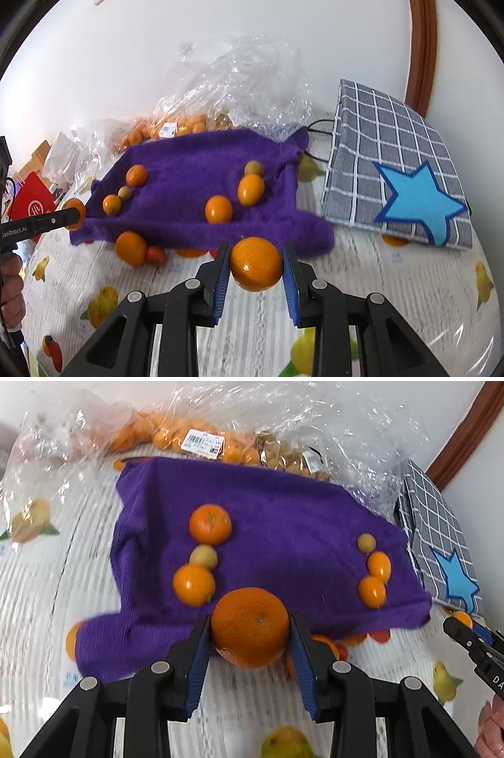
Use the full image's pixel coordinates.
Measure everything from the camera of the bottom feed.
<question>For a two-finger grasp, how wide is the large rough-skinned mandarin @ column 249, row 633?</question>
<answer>Just about 0.036 m.</answer>
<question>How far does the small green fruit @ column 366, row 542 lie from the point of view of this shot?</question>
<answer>Around 0.297 m.</answer>
